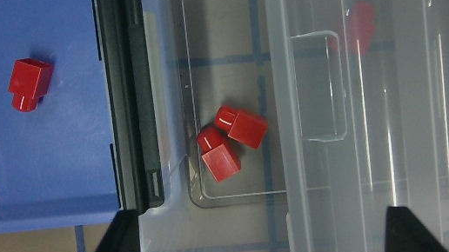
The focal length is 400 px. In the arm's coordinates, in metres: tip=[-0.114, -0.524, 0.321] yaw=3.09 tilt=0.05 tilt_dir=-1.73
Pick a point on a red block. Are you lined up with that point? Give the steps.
Red block: pixel (246, 127)
Where the gripper would land: (240, 107)
Gap right in the image ≈ 0.006 m
Gap up in the image ≈ -0.020 m
Image right, in the arm's axes = (cos(yaw), sin(yaw)) = (cos(3.09), sin(3.09)) = (-0.999, 0.052)
Image up, in the arm's axes = (-sin(yaw), cos(yaw)) = (-0.052, -0.999)
Move = gap right × image right + gap up × image up = 0.006 × (-0.999, 0.052) + (-0.020) × (-0.052, -0.999) = (-0.005, 0.020) m
Goal = tip + move = (-0.114, -0.524) + (-0.005, 0.020) = (-0.119, -0.504) m
Distance to move = √((-0.005)² + 0.020²) = 0.021 m
Lined up (within 0.02 m)? 0.021 ≥ 0.02, so no
